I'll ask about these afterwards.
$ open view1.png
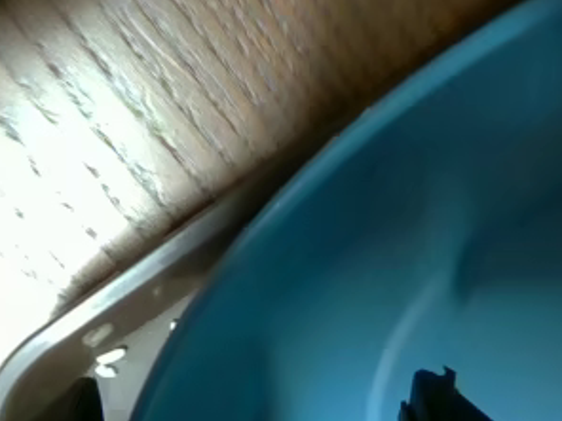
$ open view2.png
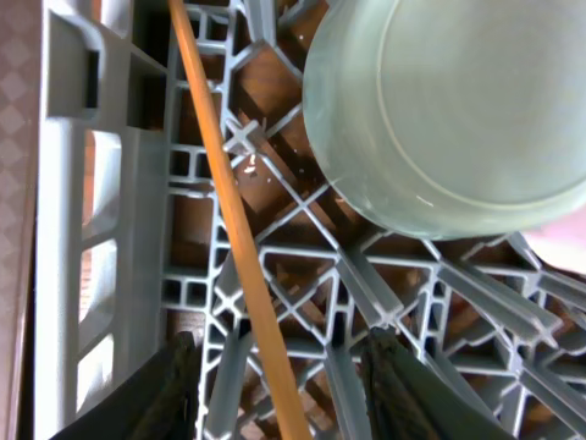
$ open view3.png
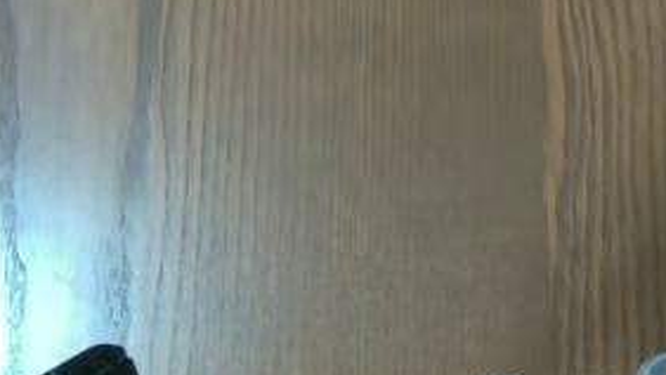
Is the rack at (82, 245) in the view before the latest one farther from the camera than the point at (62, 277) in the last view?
no
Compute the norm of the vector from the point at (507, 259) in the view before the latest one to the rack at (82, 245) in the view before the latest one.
about 8.1 inches
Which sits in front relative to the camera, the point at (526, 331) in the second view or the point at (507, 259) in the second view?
the point at (526, 331) in the second view
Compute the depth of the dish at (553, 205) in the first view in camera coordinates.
about 4.5 inches
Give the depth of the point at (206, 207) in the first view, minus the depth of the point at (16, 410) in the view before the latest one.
-4.2 inches
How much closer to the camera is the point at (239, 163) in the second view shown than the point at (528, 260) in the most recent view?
6.1 inches
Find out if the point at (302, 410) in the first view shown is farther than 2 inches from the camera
yes
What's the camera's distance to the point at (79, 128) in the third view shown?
about 14.4 inches
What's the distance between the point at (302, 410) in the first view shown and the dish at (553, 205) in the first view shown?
about 2.4 inches
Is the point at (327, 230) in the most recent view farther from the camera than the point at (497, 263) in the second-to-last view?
yes
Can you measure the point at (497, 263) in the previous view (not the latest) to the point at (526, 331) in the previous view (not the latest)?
about 3.4 inches
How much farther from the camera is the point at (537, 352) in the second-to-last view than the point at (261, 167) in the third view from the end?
4.0 inches
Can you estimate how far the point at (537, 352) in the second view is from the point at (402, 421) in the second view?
about 7.9 inches
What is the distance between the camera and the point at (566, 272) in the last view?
about 14.5 inches
